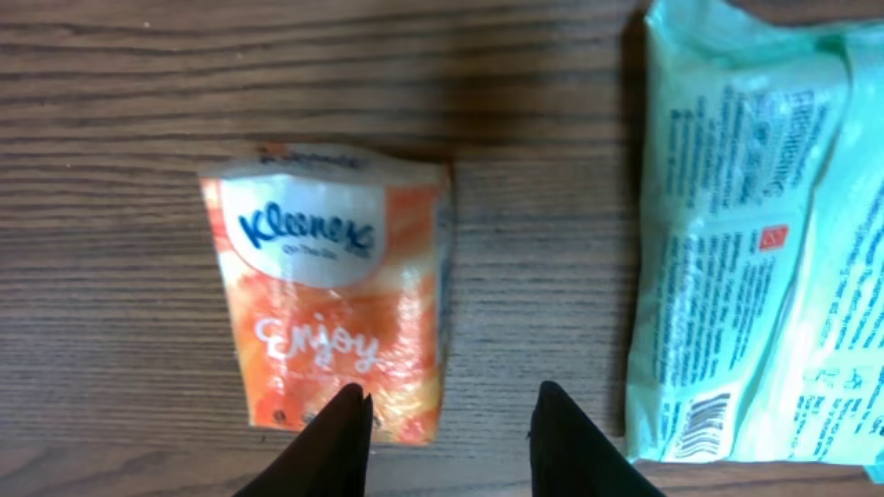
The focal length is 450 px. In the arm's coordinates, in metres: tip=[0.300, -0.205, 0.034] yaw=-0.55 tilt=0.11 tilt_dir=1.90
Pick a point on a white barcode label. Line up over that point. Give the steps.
White barcode label: pixel (698, 449)
Going straight down, the gripper lands at: (446, 353)
Offset right in the picture ≈ 0.070 m
Offset up in the picture ≈ -0.030 m
Picture right, in the arm's axes = (cos(yaw), sin(yaw)) = (cos(-0.55), sin(-0.55)) = (0.853, -0.523)
Picture up, in the arm's axes = (-sin(yaw), cos(yaw)) = (0.523, 0.853)
Move = offset right × picture right + offset up × picture up = 0.070 × (0.853, -0.523) + (-0.030) × (0.523, 0.853) = (0.044, -0.062) m
New position = tip + move = (0.300, -0.205) + (0.044, -0.062) = (0.344, -0.267) m
Length of the move = √(0.044² + (-0.062)²) = 0.076 m
Lined up already (within 0.02 m)? 0.076 ≥ 0.02, so no
